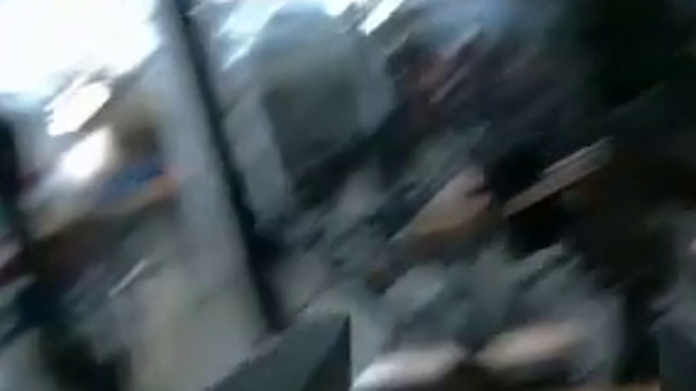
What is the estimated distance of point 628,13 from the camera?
1.052 ft

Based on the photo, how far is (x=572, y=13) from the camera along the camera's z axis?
33.8 cm

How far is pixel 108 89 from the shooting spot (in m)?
3.866

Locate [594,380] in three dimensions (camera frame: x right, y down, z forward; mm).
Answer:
(241, 180, 742)

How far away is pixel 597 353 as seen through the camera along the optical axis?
2.461ft

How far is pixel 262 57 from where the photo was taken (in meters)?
3.862

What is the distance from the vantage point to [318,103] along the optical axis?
12.504 ft

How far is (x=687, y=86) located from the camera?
12.40 inches

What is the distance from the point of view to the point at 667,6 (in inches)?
12.60

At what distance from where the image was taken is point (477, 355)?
82.6 centimetres

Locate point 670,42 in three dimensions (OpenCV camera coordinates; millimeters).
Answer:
(136, -64, 321)
